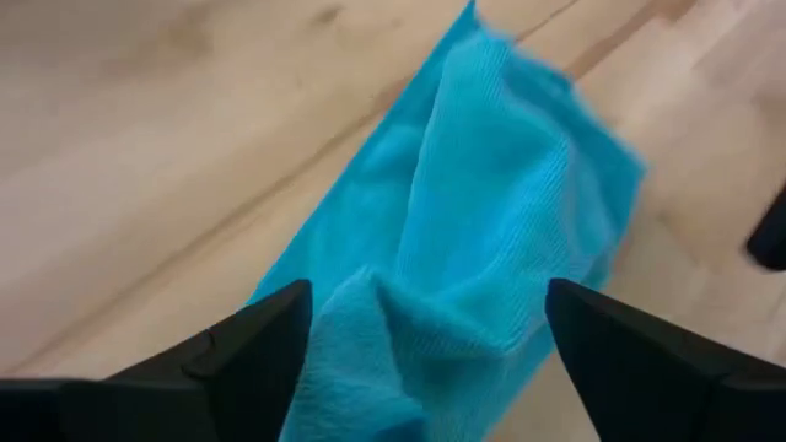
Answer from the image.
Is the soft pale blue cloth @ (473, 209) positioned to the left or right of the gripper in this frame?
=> right
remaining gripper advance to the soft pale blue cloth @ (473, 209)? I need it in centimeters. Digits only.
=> 5.7
